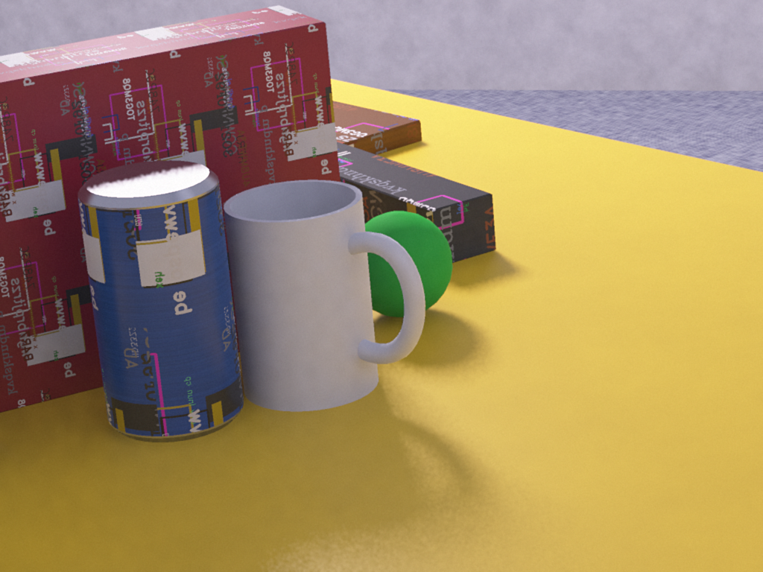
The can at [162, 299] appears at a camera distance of 96.6 centimeters.
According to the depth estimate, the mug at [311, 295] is 99.7 centimeters from the camera.
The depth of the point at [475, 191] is 121.4 centimeters.
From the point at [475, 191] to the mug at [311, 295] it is 24.1 centimeters.
